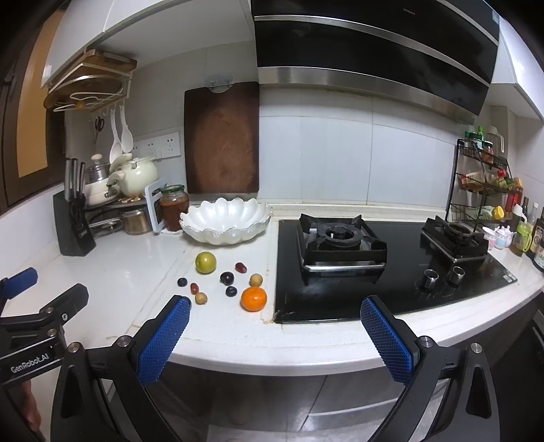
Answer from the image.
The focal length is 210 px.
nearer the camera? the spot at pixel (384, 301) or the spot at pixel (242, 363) the spot at pixel (242, 363)
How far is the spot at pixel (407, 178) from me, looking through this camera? 69.3 cm
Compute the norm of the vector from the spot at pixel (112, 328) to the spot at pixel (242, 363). 25.7 cm
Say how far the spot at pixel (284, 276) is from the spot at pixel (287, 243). 14.9 cm
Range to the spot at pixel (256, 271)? 46.0 cm
